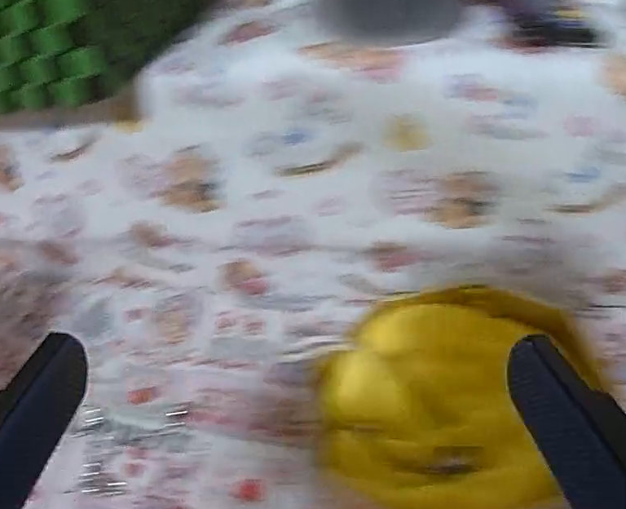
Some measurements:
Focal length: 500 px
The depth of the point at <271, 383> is 0.249 m.
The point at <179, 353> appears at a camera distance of 0.267 m.
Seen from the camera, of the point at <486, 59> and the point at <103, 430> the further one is the point at <103, 430>.
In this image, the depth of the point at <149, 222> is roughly 0.265 m.
